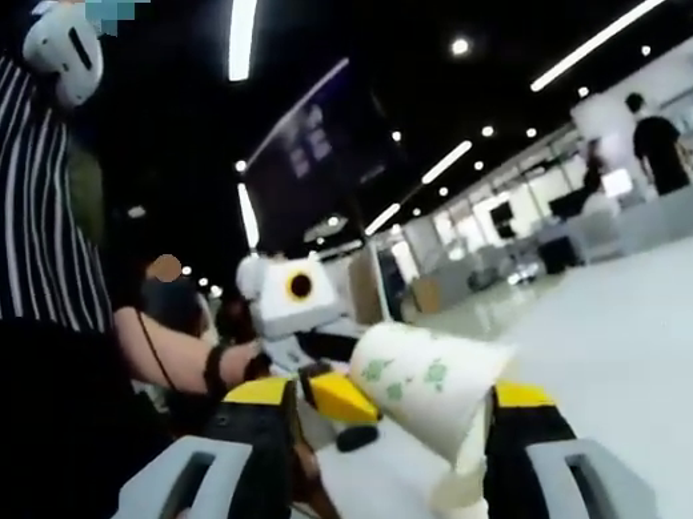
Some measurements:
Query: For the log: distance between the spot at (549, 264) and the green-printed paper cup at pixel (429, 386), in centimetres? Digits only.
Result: 473.9
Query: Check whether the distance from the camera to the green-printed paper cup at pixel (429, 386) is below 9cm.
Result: no
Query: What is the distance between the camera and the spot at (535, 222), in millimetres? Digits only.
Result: 4640
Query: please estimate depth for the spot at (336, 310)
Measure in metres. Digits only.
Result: 0.271
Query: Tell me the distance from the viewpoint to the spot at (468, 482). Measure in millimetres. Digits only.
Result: 265
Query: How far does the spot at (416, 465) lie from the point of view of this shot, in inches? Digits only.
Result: 14.2
